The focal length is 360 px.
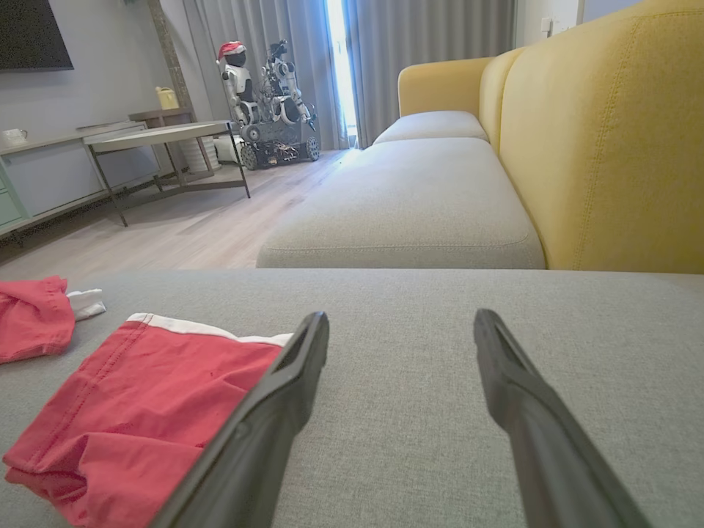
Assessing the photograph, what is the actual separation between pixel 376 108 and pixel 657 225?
353.7cm

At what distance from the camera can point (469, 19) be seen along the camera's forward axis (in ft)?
10.418

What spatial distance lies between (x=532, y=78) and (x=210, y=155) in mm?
3192

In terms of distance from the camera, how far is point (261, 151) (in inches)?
134.99

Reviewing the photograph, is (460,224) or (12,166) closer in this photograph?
(460,224)

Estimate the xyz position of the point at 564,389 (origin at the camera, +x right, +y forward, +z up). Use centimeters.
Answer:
(15.9, 24.8, -9.4)

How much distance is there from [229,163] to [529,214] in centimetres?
351.1

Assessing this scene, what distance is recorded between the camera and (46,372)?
1.244 feet

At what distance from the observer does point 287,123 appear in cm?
347.6

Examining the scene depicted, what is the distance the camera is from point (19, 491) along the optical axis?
0.261 m

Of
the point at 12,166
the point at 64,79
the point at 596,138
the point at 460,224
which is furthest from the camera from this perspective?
the point at 64,79

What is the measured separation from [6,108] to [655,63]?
3.057 m

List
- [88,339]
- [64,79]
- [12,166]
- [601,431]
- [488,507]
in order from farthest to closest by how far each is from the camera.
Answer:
[64,79], [12,166], [88,339], [601,431], [488,507]

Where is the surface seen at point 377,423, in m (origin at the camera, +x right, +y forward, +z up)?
(0.018, 0.251, -0.115)

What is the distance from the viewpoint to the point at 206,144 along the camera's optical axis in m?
3.424

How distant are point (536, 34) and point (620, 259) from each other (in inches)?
91.44

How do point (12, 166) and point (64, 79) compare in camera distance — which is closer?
point (12, 166)

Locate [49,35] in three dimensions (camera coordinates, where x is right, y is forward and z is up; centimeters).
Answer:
(-185.5, 243.5, 140.3)

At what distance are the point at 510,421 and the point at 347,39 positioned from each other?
402.9 centimetres

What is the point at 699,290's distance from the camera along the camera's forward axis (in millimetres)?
349

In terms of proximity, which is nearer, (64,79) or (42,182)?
(42,182)

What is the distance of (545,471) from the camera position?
0.187ft

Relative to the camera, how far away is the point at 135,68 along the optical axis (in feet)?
10.226
